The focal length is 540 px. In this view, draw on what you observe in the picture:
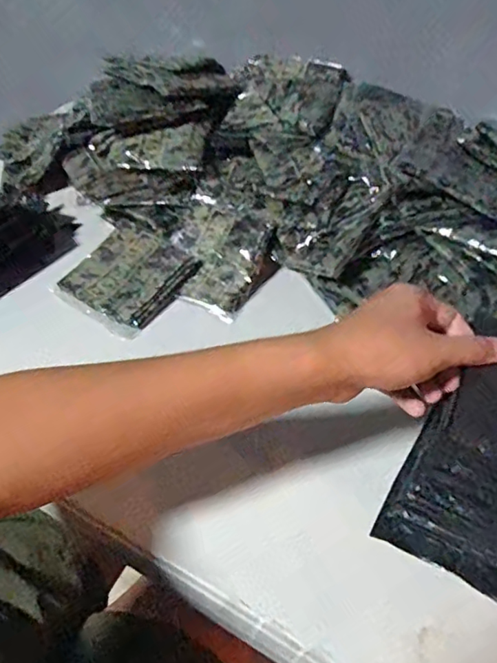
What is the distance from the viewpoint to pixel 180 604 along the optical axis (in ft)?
1.884

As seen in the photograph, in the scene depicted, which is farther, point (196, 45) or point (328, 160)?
point (196, 45)

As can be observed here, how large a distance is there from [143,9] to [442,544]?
0.715 meters

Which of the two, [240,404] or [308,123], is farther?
[308,123]

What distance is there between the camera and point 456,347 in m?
0.365

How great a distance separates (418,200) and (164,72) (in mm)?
351

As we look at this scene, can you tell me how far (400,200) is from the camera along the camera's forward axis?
0.587 metres

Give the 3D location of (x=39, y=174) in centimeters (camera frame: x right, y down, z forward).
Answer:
(-29.1, -21.6, 72.9)

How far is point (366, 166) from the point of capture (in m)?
0.593

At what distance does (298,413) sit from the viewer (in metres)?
0.520

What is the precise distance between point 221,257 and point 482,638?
1.449 feet

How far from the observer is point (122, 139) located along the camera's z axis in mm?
673

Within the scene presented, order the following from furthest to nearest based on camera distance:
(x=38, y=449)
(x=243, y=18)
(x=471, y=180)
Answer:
(x=243, y=18)
(x=471, y=180)
(x=38, y=449)

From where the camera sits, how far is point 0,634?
49.0 cm

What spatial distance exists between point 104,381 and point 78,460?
53 mm

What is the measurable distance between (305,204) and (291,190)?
0.082ft

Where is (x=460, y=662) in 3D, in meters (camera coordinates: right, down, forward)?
(0.156, 0.246, 0.401)

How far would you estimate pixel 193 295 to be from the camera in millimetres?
614

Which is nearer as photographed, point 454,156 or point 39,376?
point 39,376

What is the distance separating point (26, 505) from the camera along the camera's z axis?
33.4 centimetres

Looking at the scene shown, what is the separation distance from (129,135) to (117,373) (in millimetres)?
435

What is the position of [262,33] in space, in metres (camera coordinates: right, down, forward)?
(0.018, -0.440, 0.818)

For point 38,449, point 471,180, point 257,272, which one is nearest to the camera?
point 38,449
